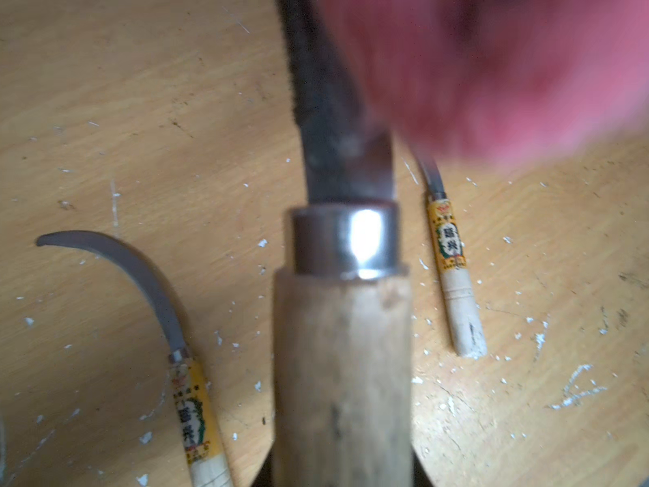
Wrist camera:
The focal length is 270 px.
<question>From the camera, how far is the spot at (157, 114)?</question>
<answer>28.0 cm</answer>
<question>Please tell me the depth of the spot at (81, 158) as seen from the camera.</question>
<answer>26.5 cm</answer>
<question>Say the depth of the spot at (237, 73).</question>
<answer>29.6 cm</answer>
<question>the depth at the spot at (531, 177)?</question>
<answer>27.4 cm</answer>
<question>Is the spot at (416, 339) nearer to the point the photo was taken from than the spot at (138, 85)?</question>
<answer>yes</answer>
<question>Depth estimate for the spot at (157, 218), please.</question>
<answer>25.1 cm</answer>
